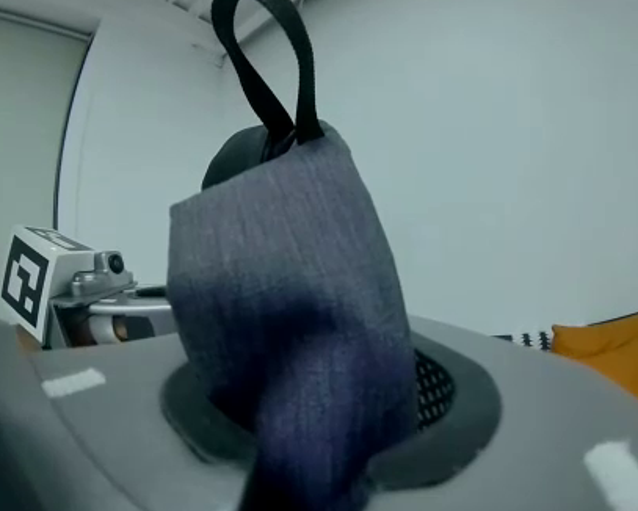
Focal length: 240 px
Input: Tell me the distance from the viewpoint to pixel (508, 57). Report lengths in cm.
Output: Somewhere near 62 cm.
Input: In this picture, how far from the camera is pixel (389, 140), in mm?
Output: The camera is 1033 mm from pixel (389, 140).
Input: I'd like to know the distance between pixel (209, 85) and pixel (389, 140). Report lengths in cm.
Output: Somewhere around 158 cm.
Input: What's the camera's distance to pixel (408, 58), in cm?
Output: Estimated at 88 cm.
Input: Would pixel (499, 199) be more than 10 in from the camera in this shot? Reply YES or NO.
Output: YES
